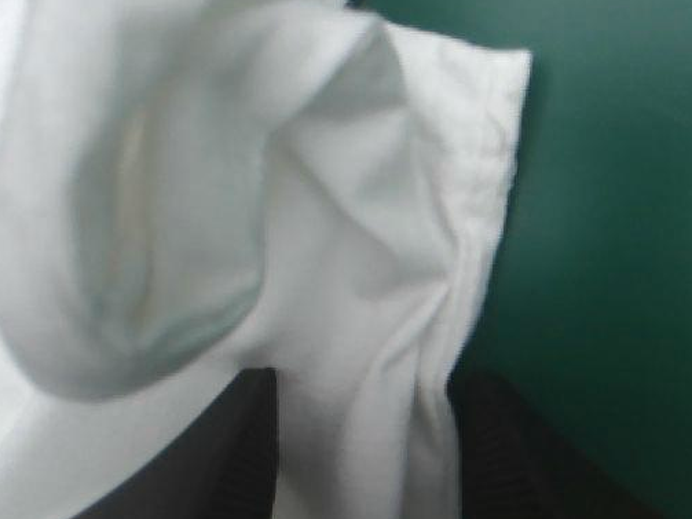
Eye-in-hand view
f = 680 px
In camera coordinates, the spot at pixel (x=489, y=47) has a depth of four inches.
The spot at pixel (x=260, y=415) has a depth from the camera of four inches.
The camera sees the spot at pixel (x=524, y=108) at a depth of four inches.
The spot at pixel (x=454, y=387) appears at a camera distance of five inches.
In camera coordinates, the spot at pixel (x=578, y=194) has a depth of four inches.
